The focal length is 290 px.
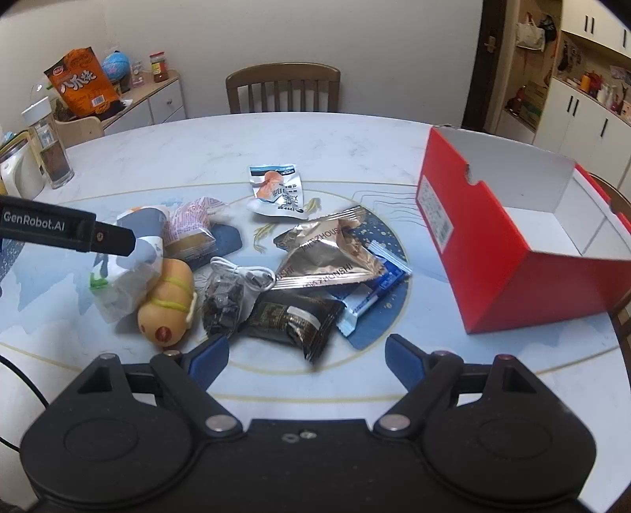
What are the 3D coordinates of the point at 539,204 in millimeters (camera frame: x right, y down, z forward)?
(325, -89, 307)

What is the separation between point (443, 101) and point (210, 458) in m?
1.36

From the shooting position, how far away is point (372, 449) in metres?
0.05

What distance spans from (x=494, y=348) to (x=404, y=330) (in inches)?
3.72

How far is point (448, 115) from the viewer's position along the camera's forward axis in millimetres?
1045

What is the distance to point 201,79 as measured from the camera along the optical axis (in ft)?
3.74

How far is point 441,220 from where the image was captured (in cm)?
27.2

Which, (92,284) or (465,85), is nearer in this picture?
(92,284)

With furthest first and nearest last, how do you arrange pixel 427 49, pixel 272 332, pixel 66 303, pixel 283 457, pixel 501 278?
pixel 427 49 → pixel 66 303 → pixel 272 332 → pixel 501 278 → pixel 283 457

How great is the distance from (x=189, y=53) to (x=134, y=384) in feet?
4.99

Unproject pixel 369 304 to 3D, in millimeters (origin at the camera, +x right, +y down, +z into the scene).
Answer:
(51, 30, 236)

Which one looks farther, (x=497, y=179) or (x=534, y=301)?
(x=497, y=179)

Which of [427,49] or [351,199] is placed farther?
[427,49]

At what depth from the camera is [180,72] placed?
1.11 m

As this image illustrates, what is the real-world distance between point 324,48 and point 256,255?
1.19 metres

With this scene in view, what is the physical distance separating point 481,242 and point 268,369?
0.20 m

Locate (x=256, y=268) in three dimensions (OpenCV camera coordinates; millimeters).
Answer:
(-47, 0, 266)

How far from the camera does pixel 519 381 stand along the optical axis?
6.7 centimetres

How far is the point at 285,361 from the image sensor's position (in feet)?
0.72

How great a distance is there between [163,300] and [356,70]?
1265 millimetres

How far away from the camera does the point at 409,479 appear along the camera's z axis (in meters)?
0.04

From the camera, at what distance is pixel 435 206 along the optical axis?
0.28 meters

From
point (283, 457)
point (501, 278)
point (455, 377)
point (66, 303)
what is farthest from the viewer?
point (66, 303)
